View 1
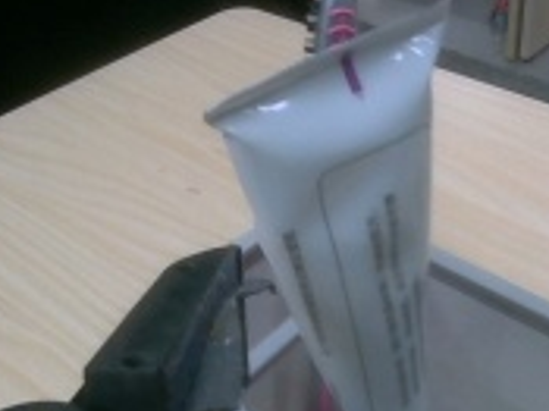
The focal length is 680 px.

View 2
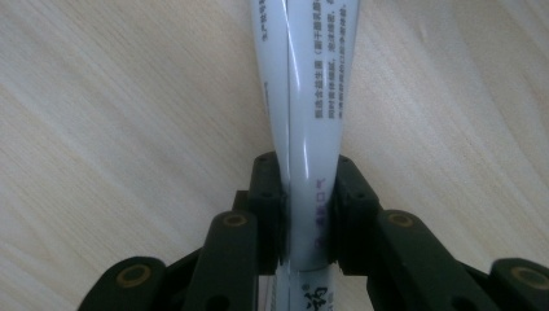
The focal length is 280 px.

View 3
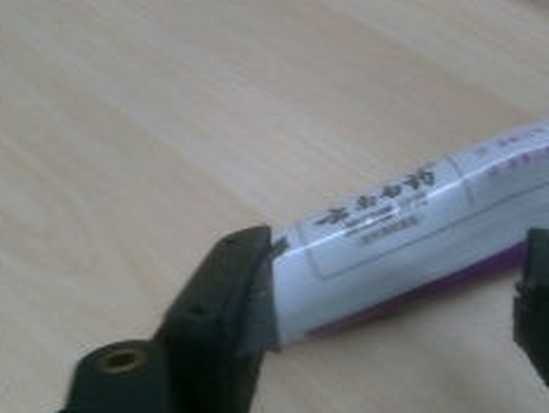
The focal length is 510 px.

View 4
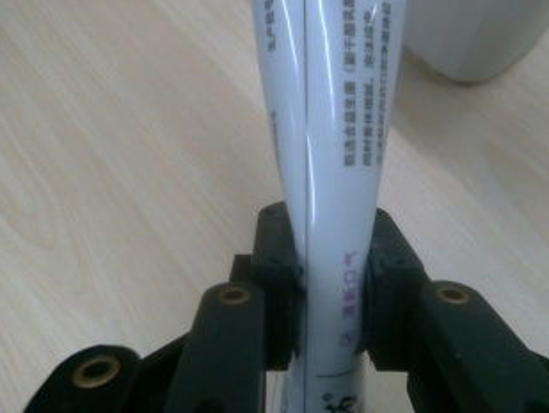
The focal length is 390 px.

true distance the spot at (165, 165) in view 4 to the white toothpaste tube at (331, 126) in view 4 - 5.9 in
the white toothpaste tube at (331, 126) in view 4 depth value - 2.8 in
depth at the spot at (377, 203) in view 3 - 5.2 in
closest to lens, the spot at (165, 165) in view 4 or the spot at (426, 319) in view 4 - The spot at (426, 319) in view 4
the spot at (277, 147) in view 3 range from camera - 7.2 in
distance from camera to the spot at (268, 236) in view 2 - 3.0 in
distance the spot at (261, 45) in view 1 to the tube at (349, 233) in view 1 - 18.0 in
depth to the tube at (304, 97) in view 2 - 2.8 in
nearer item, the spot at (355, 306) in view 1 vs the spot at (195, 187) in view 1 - The spot at (355, 306) in view 1
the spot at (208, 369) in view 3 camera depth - 2.7 in
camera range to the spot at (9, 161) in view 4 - 8.8 in
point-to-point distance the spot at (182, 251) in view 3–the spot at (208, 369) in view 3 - 4.2 in
